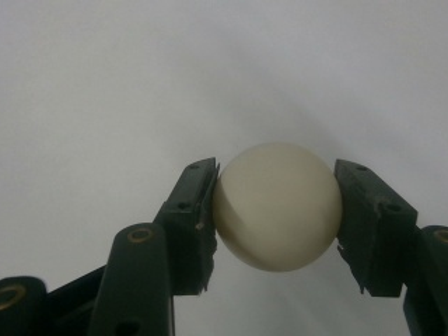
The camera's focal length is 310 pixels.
The estimated width of the ball seen at (x=274, y=206) is 3.7 cm.
The z-distance from the camera to the ball seen at (x=274, y=206) is 8.4 cm.
